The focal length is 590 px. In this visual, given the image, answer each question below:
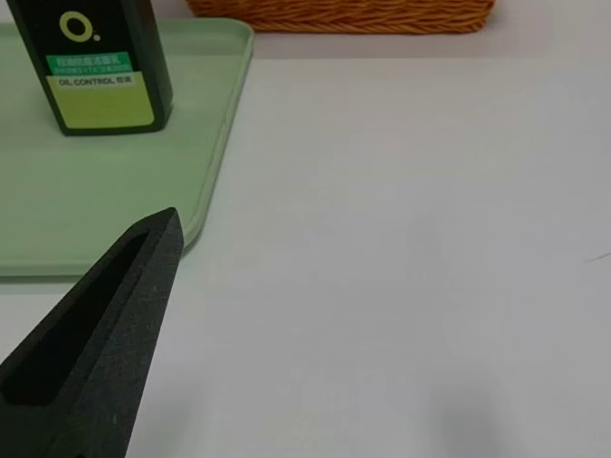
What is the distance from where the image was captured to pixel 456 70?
40.6 centimetres

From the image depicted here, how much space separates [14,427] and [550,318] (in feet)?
0.704

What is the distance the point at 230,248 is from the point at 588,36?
337 mm

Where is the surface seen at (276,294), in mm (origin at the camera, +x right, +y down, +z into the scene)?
(-12, 29, 256)

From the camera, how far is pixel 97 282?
3.79 inches

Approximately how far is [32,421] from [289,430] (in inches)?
5.80

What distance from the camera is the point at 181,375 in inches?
8.98

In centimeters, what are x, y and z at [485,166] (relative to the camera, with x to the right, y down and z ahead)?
(9.9, -3.5, 31.8)

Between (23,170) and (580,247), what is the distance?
0.295 metres

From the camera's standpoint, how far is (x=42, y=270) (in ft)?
0.886

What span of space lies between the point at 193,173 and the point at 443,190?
0.135 metres

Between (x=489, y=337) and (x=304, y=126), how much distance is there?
183 millimetres

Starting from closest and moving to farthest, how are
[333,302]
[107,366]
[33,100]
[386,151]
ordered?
[107,366]
[333,302]
[386,151]
[33,100]

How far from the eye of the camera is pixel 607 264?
0.836 feet

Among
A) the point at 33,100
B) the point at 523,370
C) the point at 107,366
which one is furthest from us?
the point at 33,100

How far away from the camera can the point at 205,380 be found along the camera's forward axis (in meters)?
0.225

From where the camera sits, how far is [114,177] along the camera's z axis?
0.327 m

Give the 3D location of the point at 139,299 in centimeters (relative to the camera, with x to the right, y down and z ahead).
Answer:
(-2.7, 1.2, 9.8)

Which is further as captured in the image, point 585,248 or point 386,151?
point 386,151

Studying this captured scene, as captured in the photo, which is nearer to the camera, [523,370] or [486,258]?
[523,370]

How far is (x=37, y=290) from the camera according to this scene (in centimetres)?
26.8

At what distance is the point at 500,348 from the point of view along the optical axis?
0.226 m

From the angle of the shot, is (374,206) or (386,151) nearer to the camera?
(374,206)
